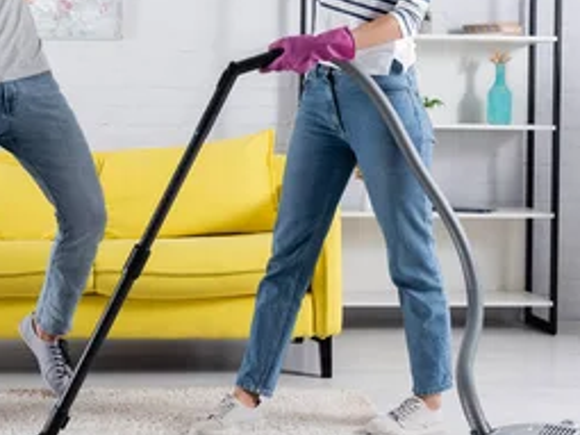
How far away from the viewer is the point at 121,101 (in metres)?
4.84

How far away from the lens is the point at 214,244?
3.87 metres

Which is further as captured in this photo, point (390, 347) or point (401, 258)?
point (390, 347)

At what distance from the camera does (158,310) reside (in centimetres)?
382

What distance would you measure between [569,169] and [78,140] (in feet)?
8.60

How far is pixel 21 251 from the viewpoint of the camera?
12.2 feet

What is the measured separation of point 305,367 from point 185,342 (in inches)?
21.7

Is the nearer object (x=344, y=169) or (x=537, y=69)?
(x=344, y=169)

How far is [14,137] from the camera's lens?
9.86 feet

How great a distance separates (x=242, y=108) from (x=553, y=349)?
57.8 inches

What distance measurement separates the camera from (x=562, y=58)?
5.07 m

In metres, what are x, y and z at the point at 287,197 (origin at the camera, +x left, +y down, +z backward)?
(0.01, -0.05, -2.98)

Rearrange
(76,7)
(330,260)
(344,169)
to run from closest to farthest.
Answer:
1. (344,169)
2. (330,260)
3. (76,7)

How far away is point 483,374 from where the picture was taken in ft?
13.1

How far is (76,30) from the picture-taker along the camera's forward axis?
478 cm

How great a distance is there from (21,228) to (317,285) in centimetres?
103

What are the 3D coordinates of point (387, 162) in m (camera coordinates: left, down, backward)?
(-0.22, -0.12, -2.87)

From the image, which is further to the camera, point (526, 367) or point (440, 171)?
point (440, 171)

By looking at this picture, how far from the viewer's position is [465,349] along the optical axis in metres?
2.49

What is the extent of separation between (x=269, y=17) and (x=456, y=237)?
259cm

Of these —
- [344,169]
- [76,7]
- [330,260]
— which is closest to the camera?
[344,169]

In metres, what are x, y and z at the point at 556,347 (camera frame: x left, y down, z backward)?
(-0.92, 0.45, -4.53)

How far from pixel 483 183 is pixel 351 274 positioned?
638 mm
